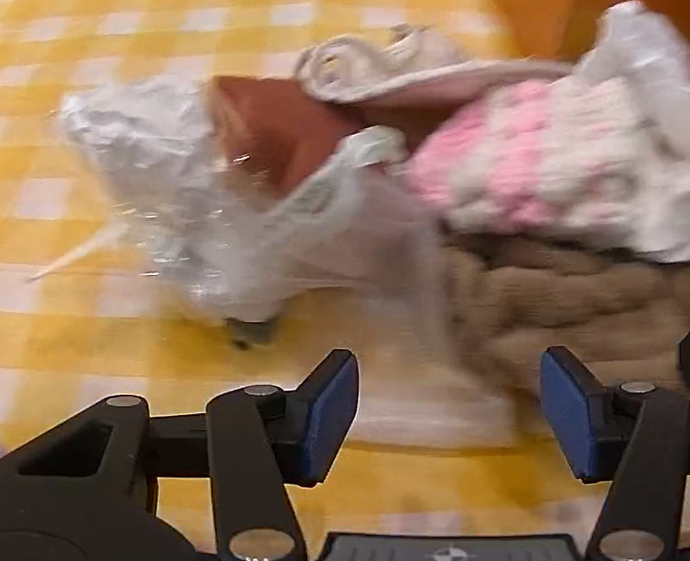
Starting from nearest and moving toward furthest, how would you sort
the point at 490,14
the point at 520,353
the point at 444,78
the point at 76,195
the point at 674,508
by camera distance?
the point at 674,508, the point at 520,353, the point at 444,78, the point at 76,195, the point at 490,14

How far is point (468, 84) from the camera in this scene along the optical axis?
0.843 feet

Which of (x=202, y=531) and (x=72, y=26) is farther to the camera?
(x=72, y=26)

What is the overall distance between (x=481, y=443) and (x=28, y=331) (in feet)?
0.67

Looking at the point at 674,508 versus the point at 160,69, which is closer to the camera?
the point at 674,508

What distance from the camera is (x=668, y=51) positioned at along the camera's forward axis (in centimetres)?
24.4

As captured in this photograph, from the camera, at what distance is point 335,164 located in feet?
0.65

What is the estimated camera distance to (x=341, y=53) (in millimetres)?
332

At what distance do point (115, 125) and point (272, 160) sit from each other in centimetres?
9.4

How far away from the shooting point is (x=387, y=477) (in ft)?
0.76

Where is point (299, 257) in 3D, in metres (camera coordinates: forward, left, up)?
(0.217, 0.016, 0.008)

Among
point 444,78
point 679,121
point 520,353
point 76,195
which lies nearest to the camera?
point 520,353

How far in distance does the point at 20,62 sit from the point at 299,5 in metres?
0.20

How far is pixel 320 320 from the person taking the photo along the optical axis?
0.27m

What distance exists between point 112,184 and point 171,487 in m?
0.11

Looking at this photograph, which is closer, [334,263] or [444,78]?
[334,263]

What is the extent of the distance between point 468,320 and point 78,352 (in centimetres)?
16.7

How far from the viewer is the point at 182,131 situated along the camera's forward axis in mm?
201

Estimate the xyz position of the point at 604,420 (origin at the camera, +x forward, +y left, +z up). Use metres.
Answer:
(0.096, -0.042, -0.024)

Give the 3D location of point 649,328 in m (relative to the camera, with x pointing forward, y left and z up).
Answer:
(0.193, -0.101, -0.018)

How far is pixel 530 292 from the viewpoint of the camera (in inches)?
7.80

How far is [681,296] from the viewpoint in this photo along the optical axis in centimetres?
20.8

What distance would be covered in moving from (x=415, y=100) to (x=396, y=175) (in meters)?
0.06
